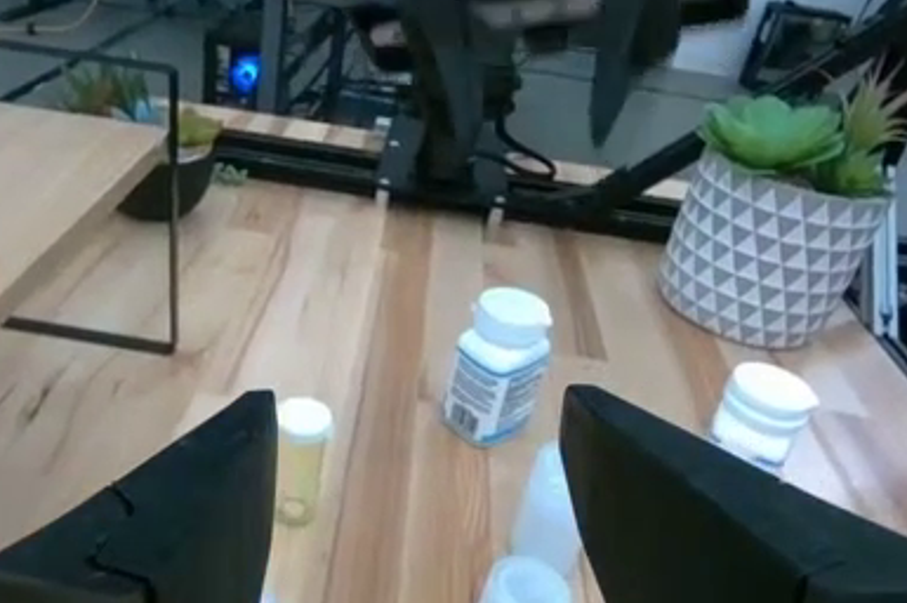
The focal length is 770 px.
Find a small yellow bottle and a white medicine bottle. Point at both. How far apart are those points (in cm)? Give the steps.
Small yellow bottle: pixel (302, 411), depth ≈ 35.6 cm
White medicine bottle: pixel (507, 340), depth ≈ 41.4 cm
Difference across the image ≈ 11.1 cm
Depth difference = 41.4 - 35.6 = 5.8 cm
Straight-line distance = √(difference across the image² + depth difference²) = √(11.1² + 5.8²) = 12.5 cm
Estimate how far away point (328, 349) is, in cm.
51.2
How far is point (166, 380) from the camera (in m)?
0.462
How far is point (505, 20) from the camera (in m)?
0.366
